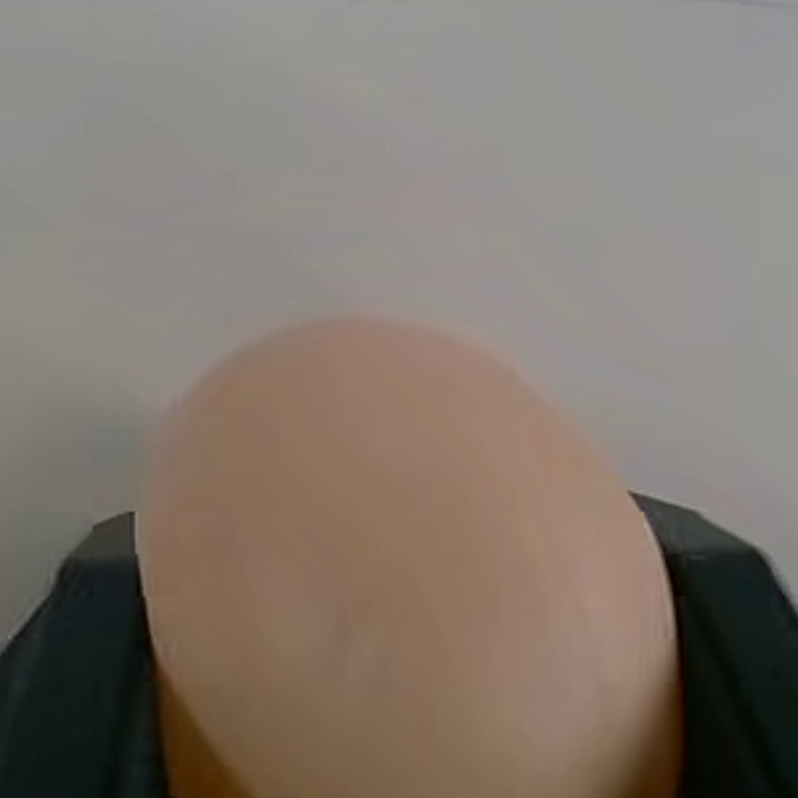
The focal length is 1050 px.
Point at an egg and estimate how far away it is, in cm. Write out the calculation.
Position in the image: (414, 627)
Endpoints: (159, 676), (672, 607)
Apparent span = sqrt((672 - 159)^2 + (676 - 607)^2) = 518 px
Real span: about 3.4 cm
Depth = focal length * real span / apparent span = 1050 * 3.4 / 518 = 6.9 cm
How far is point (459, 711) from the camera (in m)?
0.062
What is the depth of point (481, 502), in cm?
6.7
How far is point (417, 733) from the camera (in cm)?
6.2
